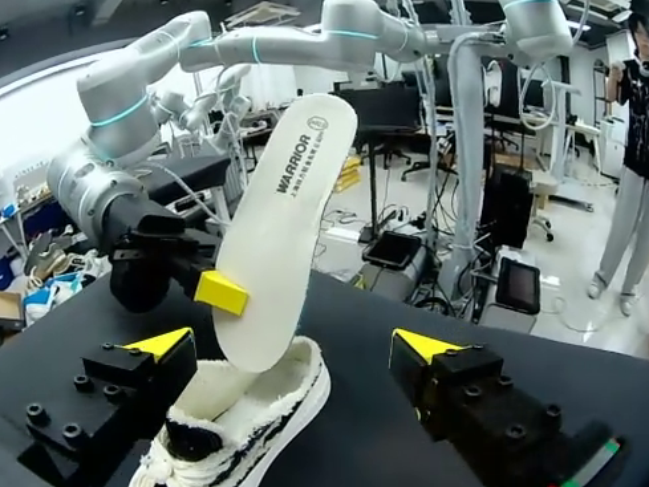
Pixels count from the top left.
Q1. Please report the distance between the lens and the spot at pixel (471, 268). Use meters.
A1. 1.101 m

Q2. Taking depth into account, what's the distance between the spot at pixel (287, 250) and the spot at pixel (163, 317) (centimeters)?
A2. 30.6 cm

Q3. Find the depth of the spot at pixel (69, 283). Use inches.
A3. 29.7 in

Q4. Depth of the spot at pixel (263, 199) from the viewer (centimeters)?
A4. 21.8 cm

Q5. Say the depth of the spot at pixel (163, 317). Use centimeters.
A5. 38.4 cm

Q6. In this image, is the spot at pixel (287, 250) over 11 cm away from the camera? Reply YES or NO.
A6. YES

